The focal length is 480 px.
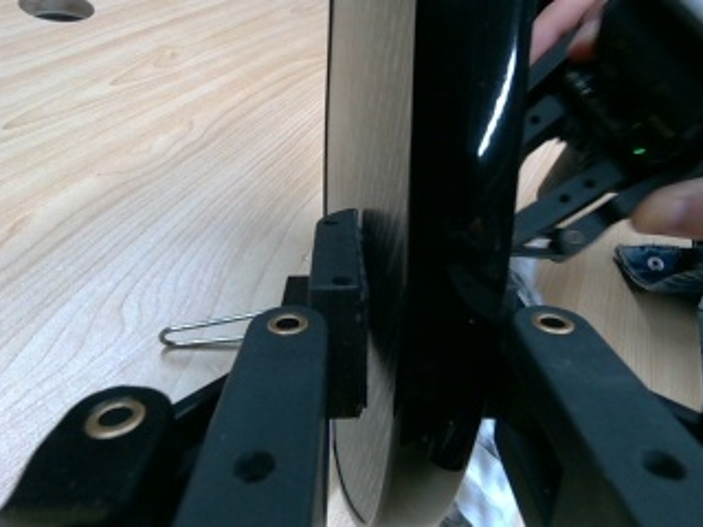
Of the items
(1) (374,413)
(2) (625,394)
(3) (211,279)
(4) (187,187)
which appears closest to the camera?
(2) (625,394)

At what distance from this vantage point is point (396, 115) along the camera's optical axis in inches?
2.95

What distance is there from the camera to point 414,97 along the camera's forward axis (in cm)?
6.7

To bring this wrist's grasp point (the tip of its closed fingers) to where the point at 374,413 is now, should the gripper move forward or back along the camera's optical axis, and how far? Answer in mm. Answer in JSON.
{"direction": "back", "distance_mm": 18}

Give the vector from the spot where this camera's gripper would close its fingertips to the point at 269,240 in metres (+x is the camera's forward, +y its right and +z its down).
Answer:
(0.156, -0.051, -0.008)

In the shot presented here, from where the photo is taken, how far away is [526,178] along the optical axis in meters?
0.374

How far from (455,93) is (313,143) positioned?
27.6cm

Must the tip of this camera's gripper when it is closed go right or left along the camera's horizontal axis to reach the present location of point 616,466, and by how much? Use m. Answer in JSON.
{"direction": "right", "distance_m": 0.022}

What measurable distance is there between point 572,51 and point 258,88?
24.3 centimetres

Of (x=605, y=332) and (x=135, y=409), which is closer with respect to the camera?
(x=135, y=409)

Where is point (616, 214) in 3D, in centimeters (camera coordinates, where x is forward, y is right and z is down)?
(15.6, 8.7, -1.6)

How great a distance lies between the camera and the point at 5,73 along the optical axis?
29.9cm

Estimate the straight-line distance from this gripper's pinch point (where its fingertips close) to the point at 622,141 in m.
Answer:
0.107

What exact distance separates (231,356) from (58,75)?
9.24 inches

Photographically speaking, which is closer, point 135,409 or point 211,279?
point 135,409

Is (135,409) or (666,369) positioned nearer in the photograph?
(135,409)

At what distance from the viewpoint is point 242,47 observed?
1.297ft

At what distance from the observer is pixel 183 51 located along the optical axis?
0.367m

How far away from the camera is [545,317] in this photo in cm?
7.8

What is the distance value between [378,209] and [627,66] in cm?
11.9

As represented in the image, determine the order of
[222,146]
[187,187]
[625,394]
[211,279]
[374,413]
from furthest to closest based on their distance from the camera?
[222,146], [187,187], [211,279], [374,413], [625,394]

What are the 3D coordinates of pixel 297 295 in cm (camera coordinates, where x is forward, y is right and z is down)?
(9.6, -1.1, 0.6)

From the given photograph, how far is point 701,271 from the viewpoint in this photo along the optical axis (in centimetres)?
27.2

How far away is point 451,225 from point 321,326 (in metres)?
0.025

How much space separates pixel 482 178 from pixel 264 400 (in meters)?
0.043

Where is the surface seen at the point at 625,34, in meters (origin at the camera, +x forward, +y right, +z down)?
(0.148, 0.086, -0.072)

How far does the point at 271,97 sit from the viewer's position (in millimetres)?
356
